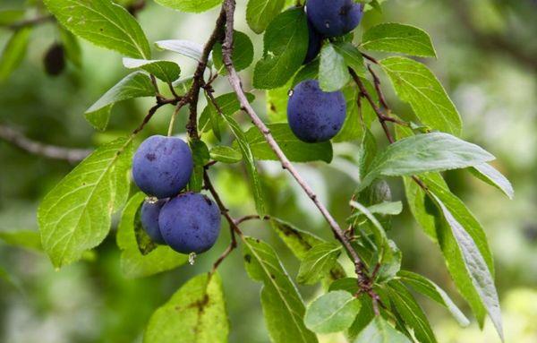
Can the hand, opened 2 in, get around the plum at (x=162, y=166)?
yep
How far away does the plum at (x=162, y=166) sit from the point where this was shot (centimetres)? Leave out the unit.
56.2
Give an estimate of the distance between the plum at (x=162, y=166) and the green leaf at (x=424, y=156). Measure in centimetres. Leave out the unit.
12.8
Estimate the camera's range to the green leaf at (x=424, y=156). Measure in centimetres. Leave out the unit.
54.2
